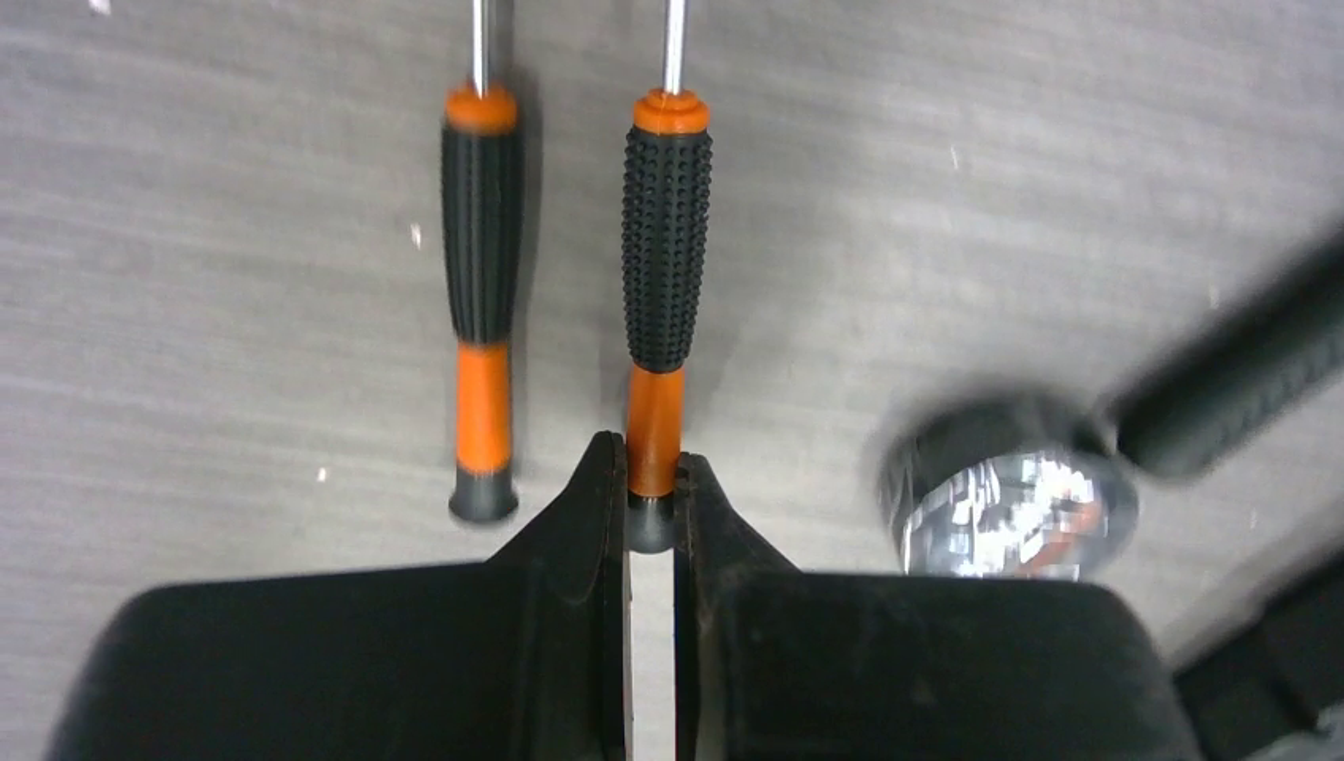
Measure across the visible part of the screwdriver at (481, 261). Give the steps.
Physical span ≈ 1.2 cm
Opposite edges: (446, 261), (517, 261)
Apparent span = 517 - 446 = 71 px
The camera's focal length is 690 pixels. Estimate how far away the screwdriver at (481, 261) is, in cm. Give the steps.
Depth = focal length · physical span / apparent span = 690 · 1.2 / 71 = 11.7 cm
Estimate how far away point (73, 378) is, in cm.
14.8
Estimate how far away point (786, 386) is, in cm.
15.1
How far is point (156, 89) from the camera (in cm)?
11.2
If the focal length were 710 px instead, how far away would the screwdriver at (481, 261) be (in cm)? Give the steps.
Depth = focal length · physical span / apparent span = 710 · 1.2 / 71 = 12.0 cm
